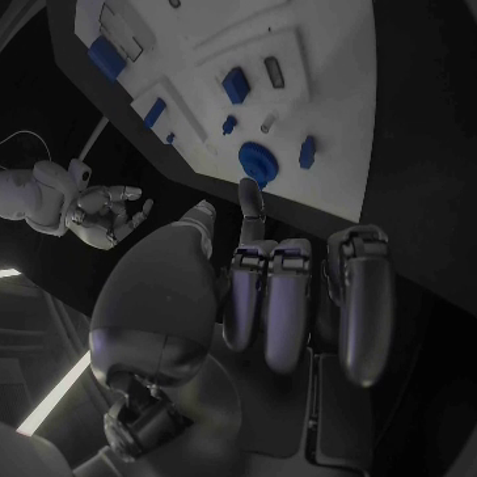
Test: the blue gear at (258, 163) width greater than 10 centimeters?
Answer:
nope
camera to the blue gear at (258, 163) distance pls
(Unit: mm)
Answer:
237
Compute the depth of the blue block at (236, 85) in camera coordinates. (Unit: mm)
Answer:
141
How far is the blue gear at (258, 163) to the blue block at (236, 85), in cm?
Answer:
10.9
